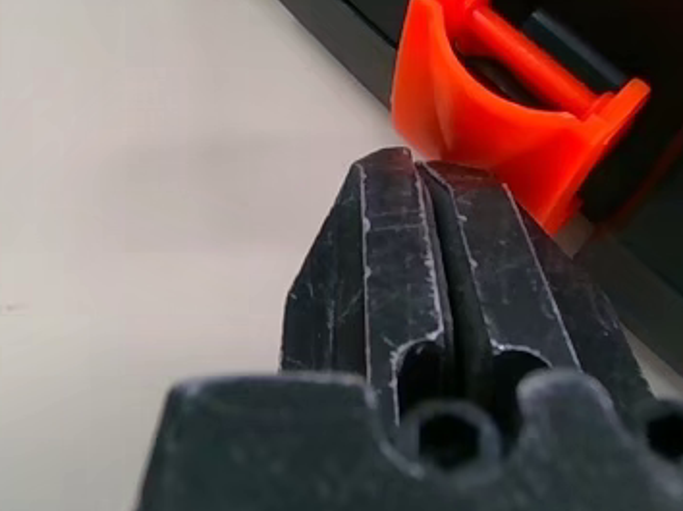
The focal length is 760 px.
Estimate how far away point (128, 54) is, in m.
0.15
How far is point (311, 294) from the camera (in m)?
0.07
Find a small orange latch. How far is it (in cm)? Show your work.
Location: (541, 151)
Edge pixels: (405, 19), (595, 165)
Span in pixels = √((595 − 405)² + (165 − 19)²) = 240 px
Physical span ≈ 2.9 cm
Depth = focal length × physical span ÷ span in pixels = 760 × 2.9 ÷ 240 = 9.2 cm
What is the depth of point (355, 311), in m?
0.06
